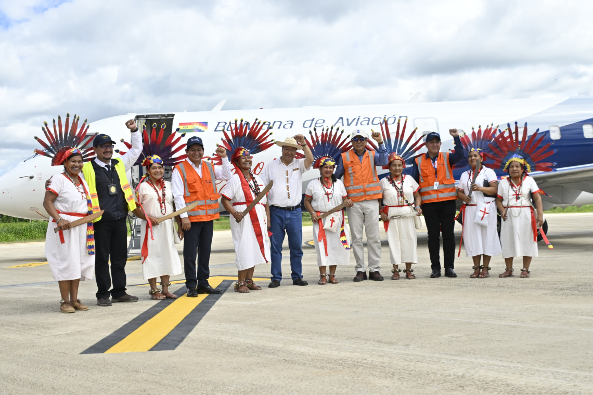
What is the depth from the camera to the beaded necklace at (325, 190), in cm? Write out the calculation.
Opposite edges: (320, 177), (330, 199)
Real span across the line of sight: about 32.1 cm
Span in the image = sqrt((330 - 320)^2 + (199 - 177)^2) = 24 px
Focal length: about 530 px
Depth = focal length * real span / span in the image = 530 * 32.1 / 24 = 708.9 cm
